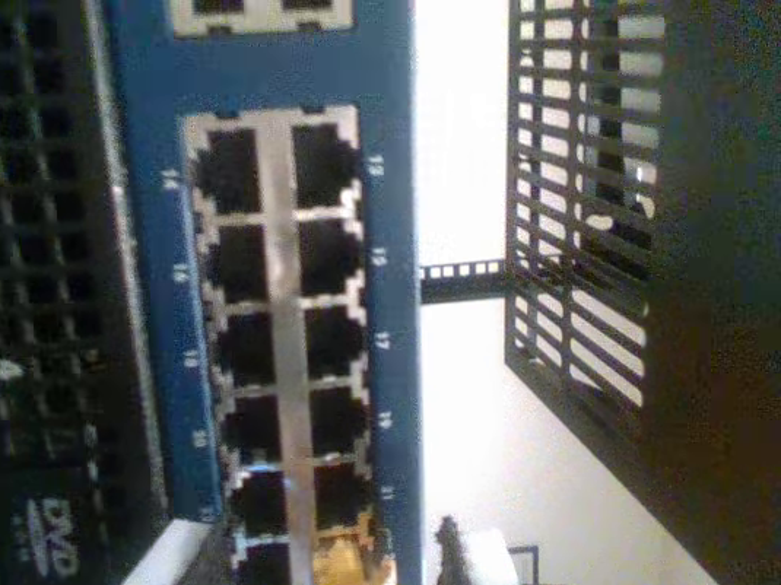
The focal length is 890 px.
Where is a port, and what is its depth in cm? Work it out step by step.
Position in the image: (335, 336)
Edges: (332, 307), (337, 375)
Apparent span = sqrt((337 - 332)**2 + (375 - 307)**2) = 68 px
Physical span ~ 1.2 cm
Depth = focal length * physical span / apparent span = 890 * 1.2 / 68 = 15.7 cm
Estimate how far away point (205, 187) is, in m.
0.136
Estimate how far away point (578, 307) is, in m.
0.498
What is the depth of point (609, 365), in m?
0.450
